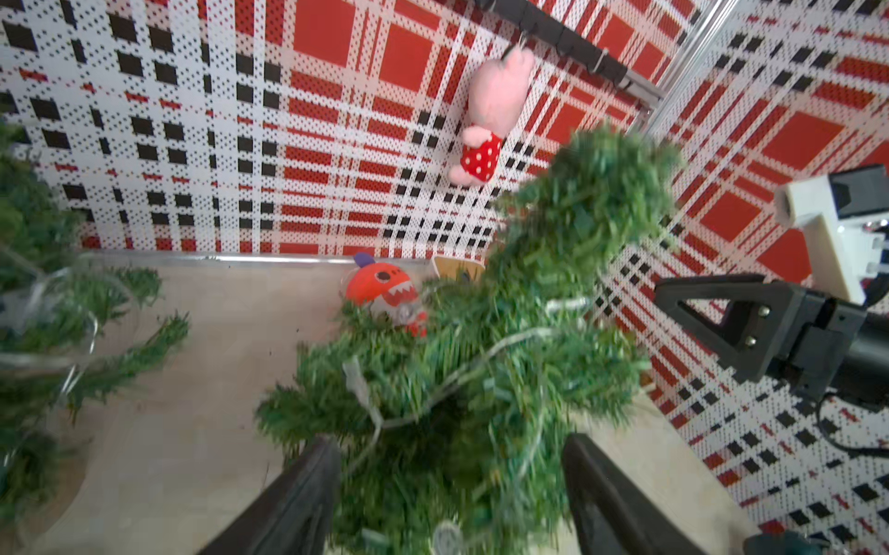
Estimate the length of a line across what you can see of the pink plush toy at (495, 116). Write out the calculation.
True span ≈ 7.6 cm
Edges: (468, 110), (516, 122)
Span in the image = sqrt((516 - 468)^2 + (122 - 110)^2) = 49 px
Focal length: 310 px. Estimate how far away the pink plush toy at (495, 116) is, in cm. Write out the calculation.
Depth = focal length * true span / span in the image = 310 * 7.6 / 49 = 48.1 cm
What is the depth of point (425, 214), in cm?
68.2
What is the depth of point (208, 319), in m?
0.420
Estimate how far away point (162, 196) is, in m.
0.457
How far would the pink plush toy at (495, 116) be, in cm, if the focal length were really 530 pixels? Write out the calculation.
Depth = focal length * true span / span in the image = 530 * 7.6 / 49 = 82.2 cm
